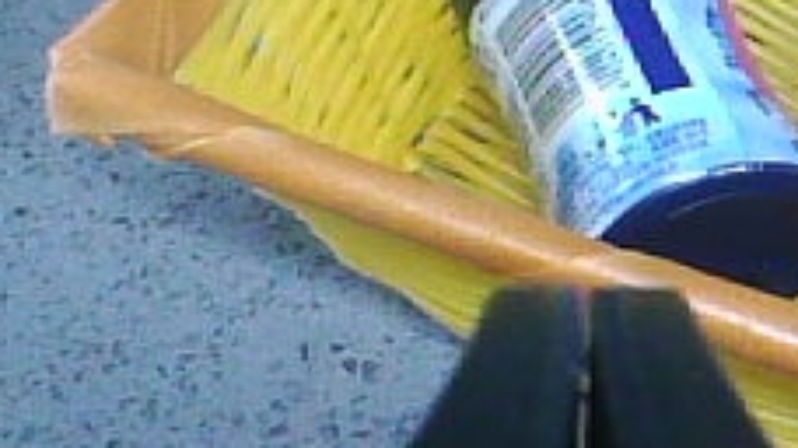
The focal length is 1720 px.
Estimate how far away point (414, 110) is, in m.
0.312
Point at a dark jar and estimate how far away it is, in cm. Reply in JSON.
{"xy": [638, 78], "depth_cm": 26.6}
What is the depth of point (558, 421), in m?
0.093
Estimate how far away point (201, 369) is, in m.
0.295
